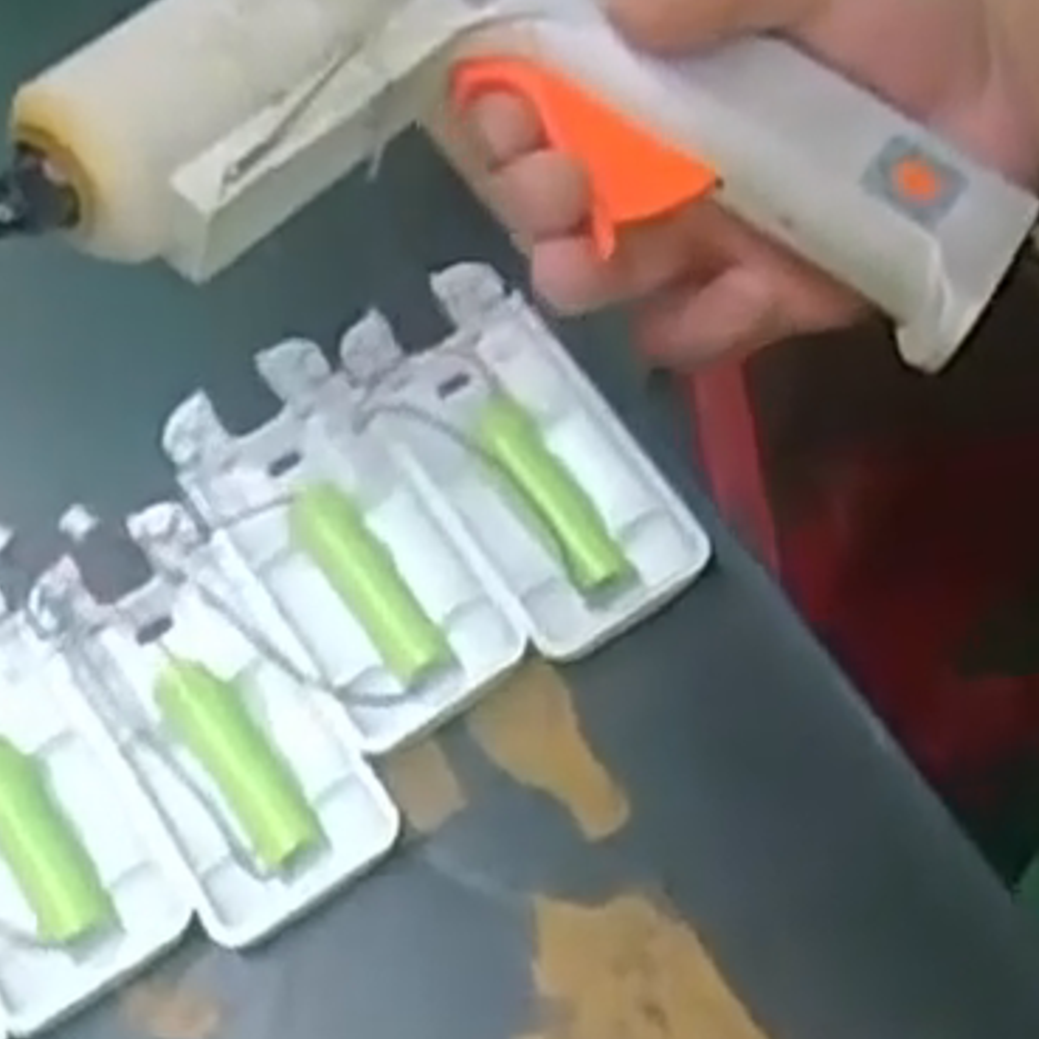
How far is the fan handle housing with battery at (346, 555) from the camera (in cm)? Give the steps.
Opposite edges: (198, 394), (447, 721)
True span ≈ 9.3 cm
Apparent span = √((447 - 198)² + (721 - 394)²) = 411 px
Focal length ≈ 1910 px
Depth = focal length × true span / apparent span = 1910 × 9.3 / 411 = 43.2 cm
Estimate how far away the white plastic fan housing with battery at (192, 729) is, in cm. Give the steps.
Opposite edges: (73, 512), (295, 923)
True span ≈ 10.3 cm
Apparent span = √((295 - 73)² + (923 - 512)²) = 467 px
Depth = focal length × true span / apparent span = 1910 × 10.3 / 467 = 42.1 cm
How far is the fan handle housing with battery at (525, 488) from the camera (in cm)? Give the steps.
Opposite edges: (433, 275), (666, 607)
True span ≈ 9.4 cm
Apparent span = √((666 - 433)² + (607 - 275)²) = 406 px
Depth = focal length × true span / apparent span = 1910 × 9.4 / 406 = 44.2 cm
